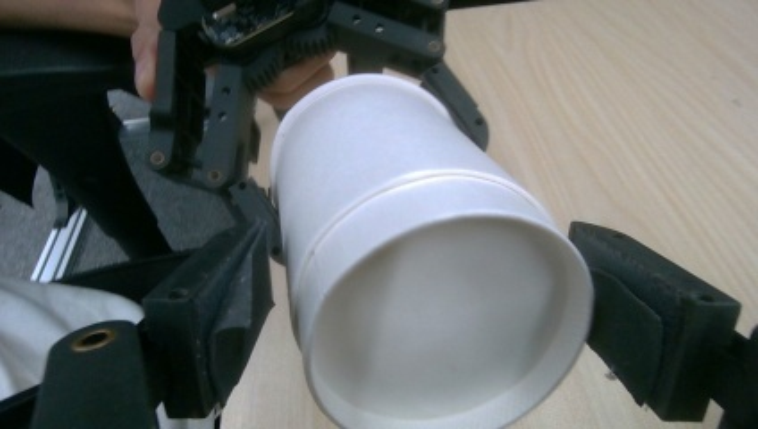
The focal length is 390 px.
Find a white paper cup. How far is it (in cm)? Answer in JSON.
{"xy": [440, 290], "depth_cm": 7.0}
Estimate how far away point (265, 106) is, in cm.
33.3
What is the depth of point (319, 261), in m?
0.068
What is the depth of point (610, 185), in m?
0.270
